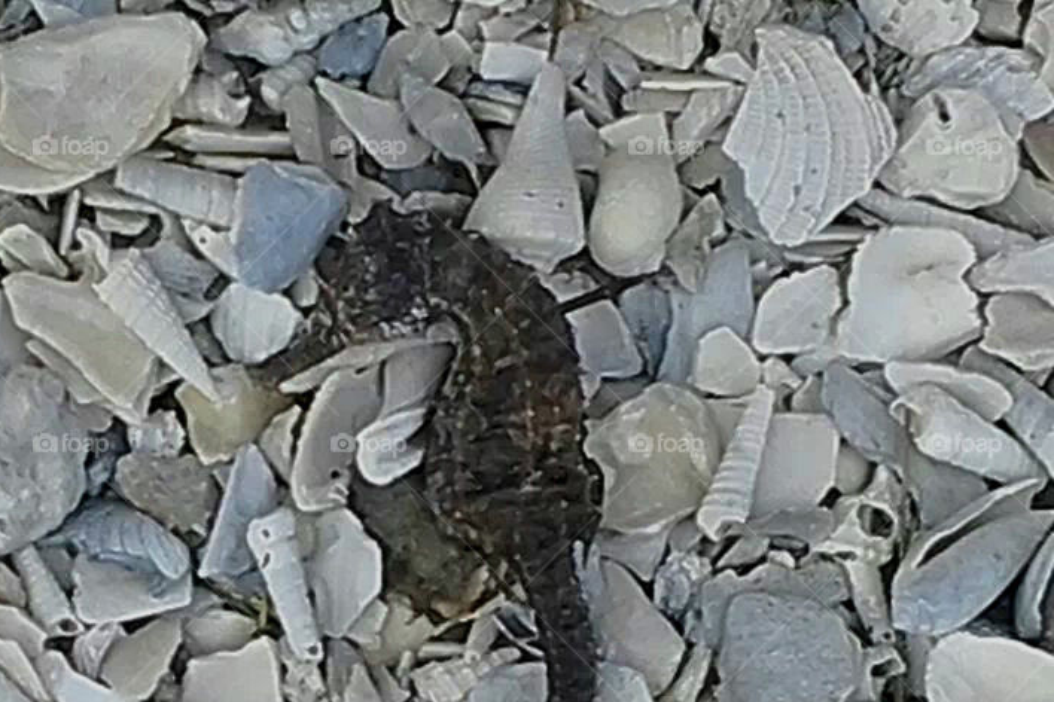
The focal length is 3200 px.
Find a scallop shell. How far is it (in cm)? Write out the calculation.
Pixel: (806, 136)
Opposite edges: (800, 30), (809, 238)
Size in the image = √((809 - 800)² + (238 - 30)²) = 208 px
Physical size ≈ 2.3 cm
Depth = focal length × physical size / size in the image = 3200 × 2.3 / 208 = 35.4 cm
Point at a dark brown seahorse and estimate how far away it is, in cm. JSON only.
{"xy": [483, 458], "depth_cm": 34.6}
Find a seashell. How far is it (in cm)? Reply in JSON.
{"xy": [33, 110], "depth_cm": 34.8}
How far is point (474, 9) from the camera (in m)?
0.359
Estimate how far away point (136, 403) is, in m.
0.353
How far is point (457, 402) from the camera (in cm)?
34.9
